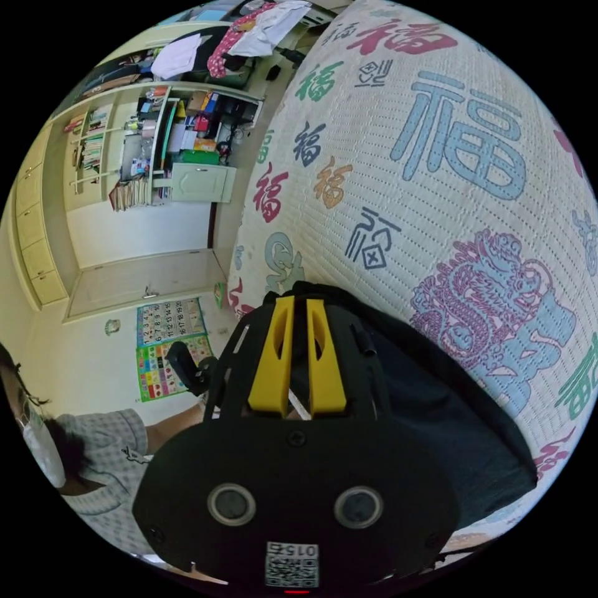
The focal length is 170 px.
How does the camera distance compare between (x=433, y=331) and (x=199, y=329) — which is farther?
(x=199, y=329)

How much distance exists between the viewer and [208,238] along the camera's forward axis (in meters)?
2.047

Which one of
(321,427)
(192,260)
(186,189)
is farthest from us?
(192,260)

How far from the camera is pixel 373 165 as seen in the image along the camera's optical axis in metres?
0.126

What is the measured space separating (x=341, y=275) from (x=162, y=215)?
219.2 cm

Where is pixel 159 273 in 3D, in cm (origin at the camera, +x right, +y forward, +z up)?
(-156.7, 155.8, 33.5)

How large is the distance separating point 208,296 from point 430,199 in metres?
1.820

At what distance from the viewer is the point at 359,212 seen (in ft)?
0.500

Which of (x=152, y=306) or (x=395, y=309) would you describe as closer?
(x=395, y=309)

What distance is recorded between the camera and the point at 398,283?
0.459ft

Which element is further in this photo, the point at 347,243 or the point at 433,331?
the point at 347,243

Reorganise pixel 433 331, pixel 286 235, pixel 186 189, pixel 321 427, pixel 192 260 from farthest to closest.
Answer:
pixel 192 260 → pixel 186 189 → pixel 286 235 → pixel 433 331 → pixel 321 427

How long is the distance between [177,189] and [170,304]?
1047 mm

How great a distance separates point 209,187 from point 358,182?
169.7cm

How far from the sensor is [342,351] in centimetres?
8.0

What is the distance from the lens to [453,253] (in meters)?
0.097

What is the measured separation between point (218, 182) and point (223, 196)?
0.482ft

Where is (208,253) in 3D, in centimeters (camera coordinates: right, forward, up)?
(-123.1, 210.6, 67.1)

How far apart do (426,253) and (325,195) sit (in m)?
0.128

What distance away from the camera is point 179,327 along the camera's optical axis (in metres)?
1.257

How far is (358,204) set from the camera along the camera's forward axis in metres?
0.151

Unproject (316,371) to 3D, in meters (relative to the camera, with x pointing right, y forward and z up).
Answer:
(0.007, 0.071, -0.029)

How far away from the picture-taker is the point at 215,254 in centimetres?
210.3
